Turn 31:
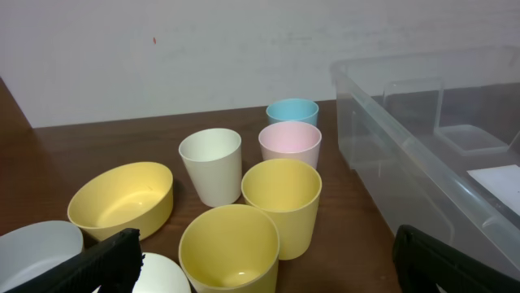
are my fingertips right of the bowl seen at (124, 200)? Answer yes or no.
Yes
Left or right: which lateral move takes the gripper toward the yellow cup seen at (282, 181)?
Right
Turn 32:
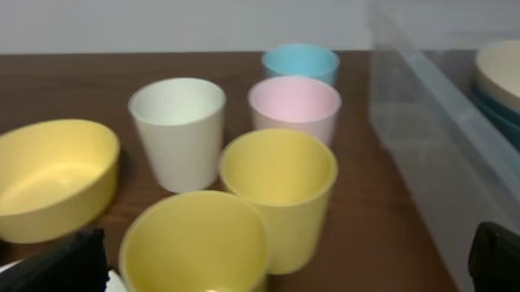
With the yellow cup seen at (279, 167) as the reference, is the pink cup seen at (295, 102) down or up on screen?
Up
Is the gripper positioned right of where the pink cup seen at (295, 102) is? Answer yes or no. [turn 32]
No
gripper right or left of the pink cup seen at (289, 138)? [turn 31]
Left
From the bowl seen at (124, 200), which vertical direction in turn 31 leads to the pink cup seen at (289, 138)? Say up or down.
Up
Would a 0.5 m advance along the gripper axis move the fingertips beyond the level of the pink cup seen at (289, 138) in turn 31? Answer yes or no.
Yes
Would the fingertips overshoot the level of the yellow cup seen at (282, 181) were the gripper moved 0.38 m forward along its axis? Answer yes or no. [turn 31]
Yes
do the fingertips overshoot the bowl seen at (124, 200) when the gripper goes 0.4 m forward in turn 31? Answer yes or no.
Yes
